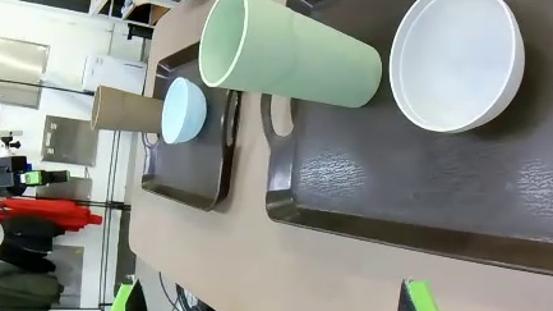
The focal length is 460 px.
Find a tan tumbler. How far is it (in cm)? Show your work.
Pixel: (120, 110)
Endpoints: (125, 129), (129, 92)
Apparent span = sqrt((129 - 125)^2 + (129 - 92)^2) = 37 px
True span ≈ 7.1 cm
Depth = focal length * true span / apparent span = 460 * 7.1 / 37 = 88.3 cm
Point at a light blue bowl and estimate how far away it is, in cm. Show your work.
Pixel: (185, 101)
Endpoints: (181, 142), (187, 81)
Apparent span = sqrt((187 - 181)^2 + (142 - 81)^2) = 61 px
True span ≈ 10.1 cm
Depth = focal length * true span / apparent span = 460 * 10.1 / 61 = 76.2 cm
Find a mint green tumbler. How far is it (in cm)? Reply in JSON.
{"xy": [262, 46], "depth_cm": 35.1}
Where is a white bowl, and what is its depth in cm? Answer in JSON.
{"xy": [457, 49], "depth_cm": 35.1}
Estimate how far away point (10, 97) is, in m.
3.91
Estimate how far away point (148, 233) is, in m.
1.00
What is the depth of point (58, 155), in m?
4.22
